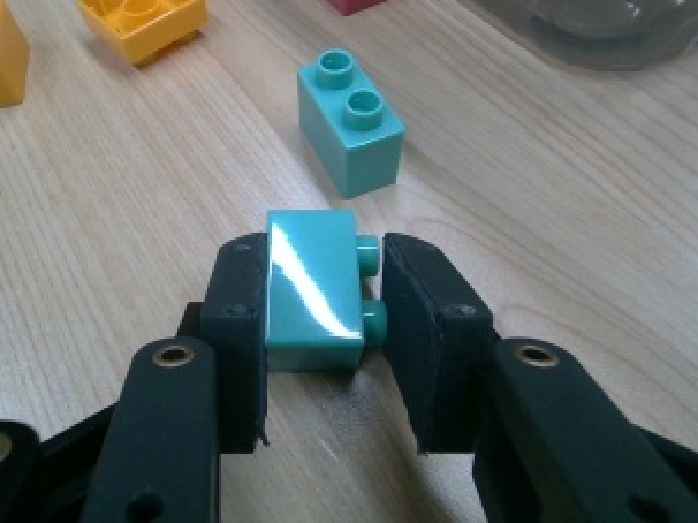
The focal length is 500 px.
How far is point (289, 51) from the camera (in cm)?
16.4
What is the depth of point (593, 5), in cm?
13.4
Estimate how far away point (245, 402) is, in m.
0.07
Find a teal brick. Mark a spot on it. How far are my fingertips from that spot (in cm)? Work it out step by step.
Where the fingertips would meet: pixel (323, 284), depth: about 11.2 cm
Teal brick: pixel (351, 125), depth: about 11.7 cm
Forward = object depth - fingertip depth = 11.7 - 11.2 = 0.5 cm
Right of the fingertips: about 0.7 cm
Down from the fingertips: about -3.7 cm
Total distance = sqrt(forward^2 + right^2 + down^2) = sqrt(0.5^2 + 0.7^2 + (-3.7)^2) = 3.8 cm
